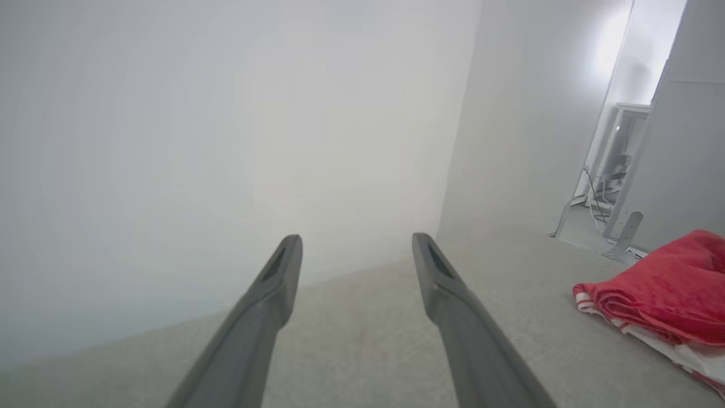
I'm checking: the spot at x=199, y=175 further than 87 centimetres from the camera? No.
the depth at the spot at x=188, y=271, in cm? About 38.4 centimetres.
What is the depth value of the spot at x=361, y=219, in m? Depth: 0.536 metres.
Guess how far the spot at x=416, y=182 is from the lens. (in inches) Maybe 23.3 inches.
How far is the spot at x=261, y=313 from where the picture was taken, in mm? It's 68 millimetres away.
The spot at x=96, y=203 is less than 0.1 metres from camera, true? No.
